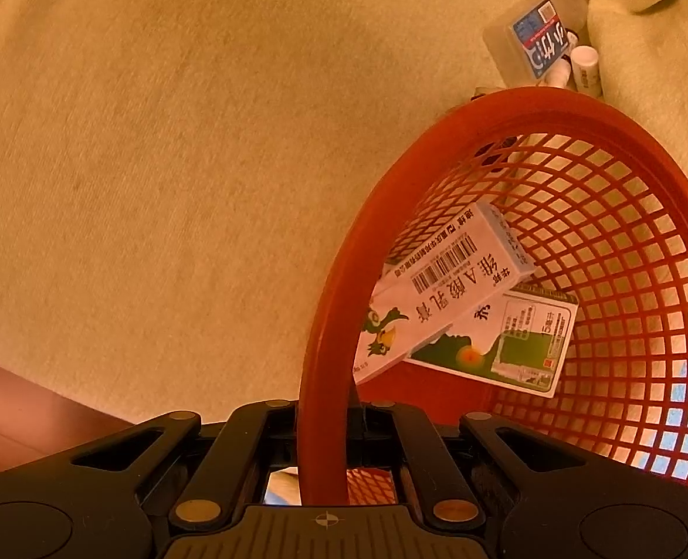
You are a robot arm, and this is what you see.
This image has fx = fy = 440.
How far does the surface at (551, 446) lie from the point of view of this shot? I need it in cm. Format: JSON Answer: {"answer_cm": 6.9}
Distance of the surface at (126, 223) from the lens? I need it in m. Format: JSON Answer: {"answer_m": 0.216}
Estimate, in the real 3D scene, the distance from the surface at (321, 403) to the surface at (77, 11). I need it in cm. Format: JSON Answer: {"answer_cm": 24.5}
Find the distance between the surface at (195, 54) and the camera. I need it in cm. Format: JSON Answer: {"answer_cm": 21.1}
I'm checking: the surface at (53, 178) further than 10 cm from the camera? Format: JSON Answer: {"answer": true}
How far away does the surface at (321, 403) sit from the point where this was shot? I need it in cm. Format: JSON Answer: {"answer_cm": 8.7}
